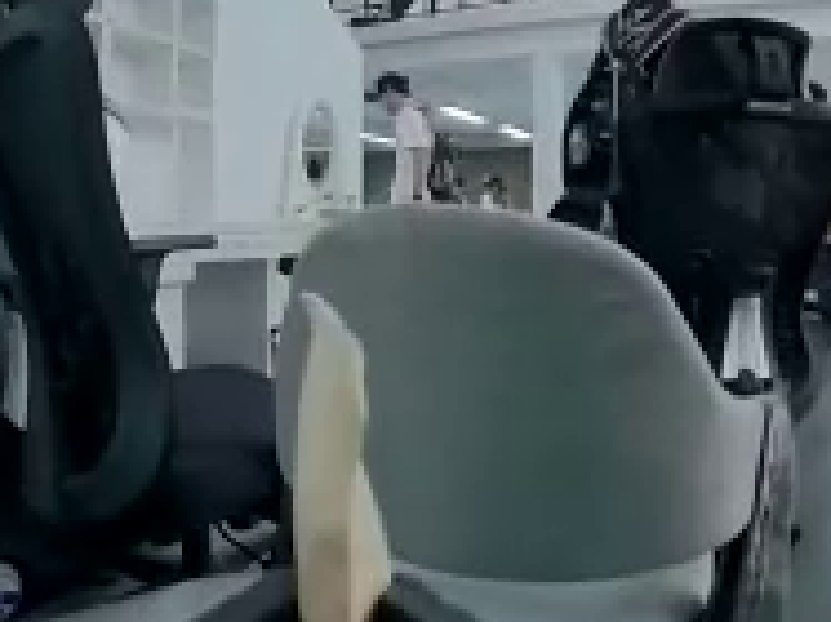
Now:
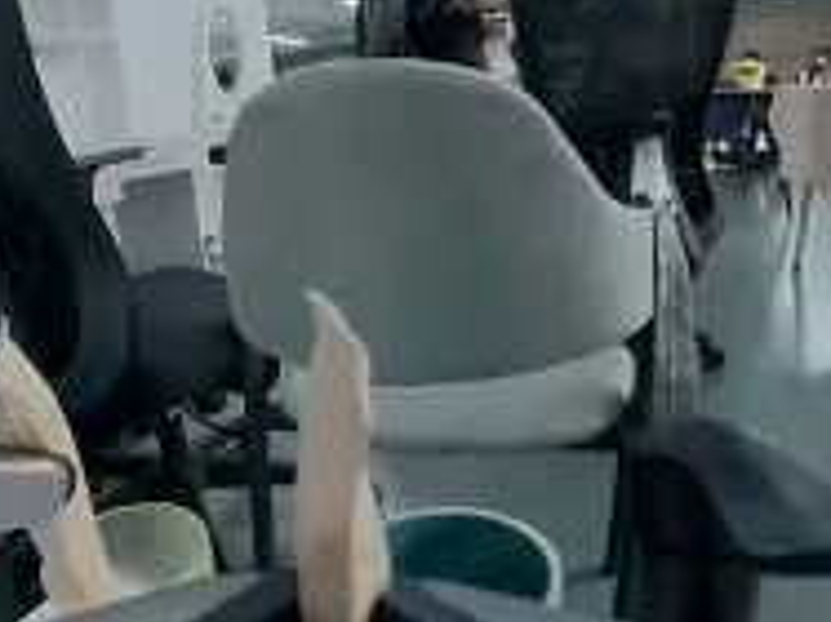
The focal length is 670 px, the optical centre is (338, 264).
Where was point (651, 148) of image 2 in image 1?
[749, 305]
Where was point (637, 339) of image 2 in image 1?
[727, 549]
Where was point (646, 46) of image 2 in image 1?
[750, 192]
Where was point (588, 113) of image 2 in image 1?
[686, 260]
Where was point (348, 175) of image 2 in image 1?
[426, 334]
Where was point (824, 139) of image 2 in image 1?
out of view
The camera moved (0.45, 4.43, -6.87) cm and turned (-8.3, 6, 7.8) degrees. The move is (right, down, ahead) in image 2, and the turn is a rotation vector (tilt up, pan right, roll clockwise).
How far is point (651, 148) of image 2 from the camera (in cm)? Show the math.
In image 1: (749, 305)
Lens distortion: too large to triangulate
Depth ≈ 124.4 cm
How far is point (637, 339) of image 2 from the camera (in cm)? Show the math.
In image 1: (727, 549)
Lens distortion: too large to triangulate
Depth ≈ 66.6 cm
